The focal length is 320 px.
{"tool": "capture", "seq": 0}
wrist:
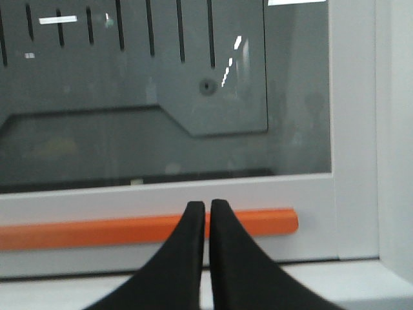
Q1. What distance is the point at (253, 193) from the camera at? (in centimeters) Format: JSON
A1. {"estimate_cm": 40.6}

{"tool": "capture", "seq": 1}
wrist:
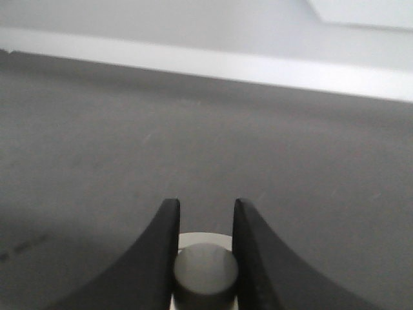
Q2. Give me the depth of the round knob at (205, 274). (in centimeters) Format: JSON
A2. {"estimate_cm": 8.8}

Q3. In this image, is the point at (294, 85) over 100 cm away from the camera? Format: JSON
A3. {"estimate": false}

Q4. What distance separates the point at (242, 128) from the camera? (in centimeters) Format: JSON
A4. {"estimate_cm": 48.2}

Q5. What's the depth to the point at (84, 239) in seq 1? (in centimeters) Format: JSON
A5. {"estimate_cm": 27.5}

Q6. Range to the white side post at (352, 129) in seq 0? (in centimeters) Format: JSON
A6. {"estimate_cm": 39.3}

